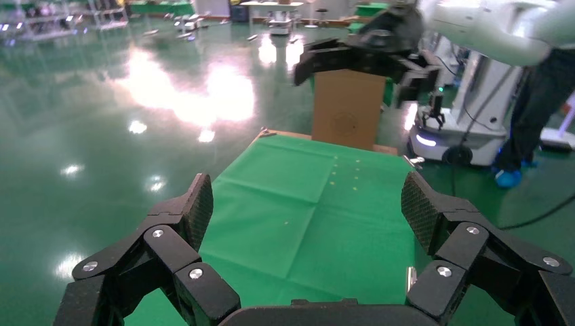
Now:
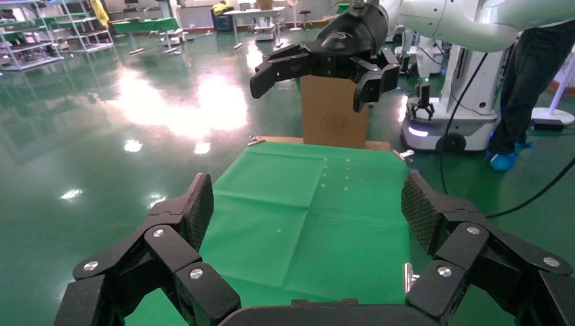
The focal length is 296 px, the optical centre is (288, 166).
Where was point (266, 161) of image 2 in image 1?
[276, 154]
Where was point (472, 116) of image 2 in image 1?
[482, 130]
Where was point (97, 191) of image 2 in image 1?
[100, 169]
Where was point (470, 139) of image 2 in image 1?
[477, 153]
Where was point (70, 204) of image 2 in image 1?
[71, 179]
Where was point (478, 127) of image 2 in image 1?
[486, 142]
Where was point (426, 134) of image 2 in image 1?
[433, 144]
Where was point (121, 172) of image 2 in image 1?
[125, 152]
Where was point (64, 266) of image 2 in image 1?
[63, 239]
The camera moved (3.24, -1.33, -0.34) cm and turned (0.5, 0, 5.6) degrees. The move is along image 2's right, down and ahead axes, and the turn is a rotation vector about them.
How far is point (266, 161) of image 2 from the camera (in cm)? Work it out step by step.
Match in image 1: (276, 154)
Lens distortion: small
With the camera's turn undone = (276, 154) rotated by (-0.5, 0, -5.6) degrees = (275, 158)
Disparity in x = 275 - 266 = 9 px, too small to triangulate
Depth ~ 107.3 cm
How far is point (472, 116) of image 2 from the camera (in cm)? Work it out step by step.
Match in image 1: (482, 130)
Lens distortion: small
With the camera's turn undone = (482, 130) rotated by (-0.5, 0, -5.6) degrees = (477, 114)
Disparity in x = 477 - 472 = 5 px, too small to triangulate
Depth ~ 222.0 cm
